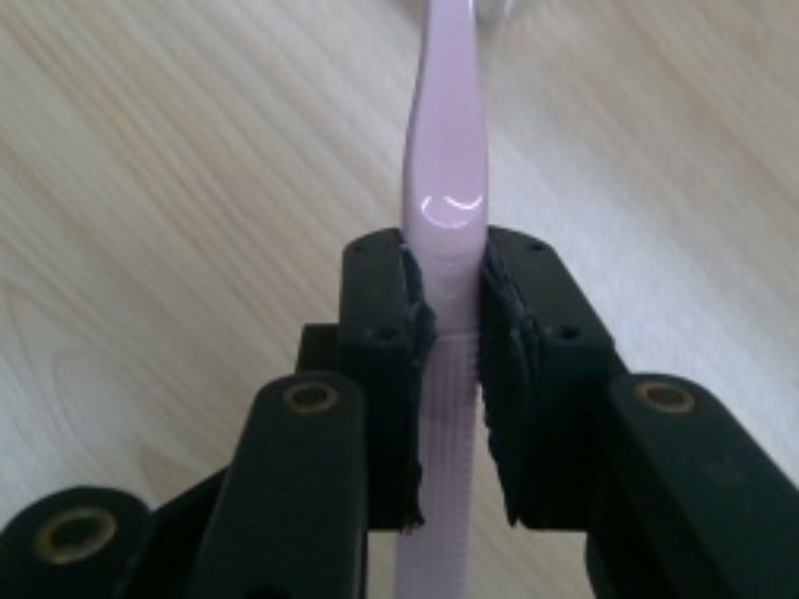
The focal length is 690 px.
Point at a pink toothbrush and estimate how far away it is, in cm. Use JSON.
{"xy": [442, 166], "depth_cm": 9.4}
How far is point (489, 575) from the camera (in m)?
0.210
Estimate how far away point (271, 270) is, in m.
0.226
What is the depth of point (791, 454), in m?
0.211
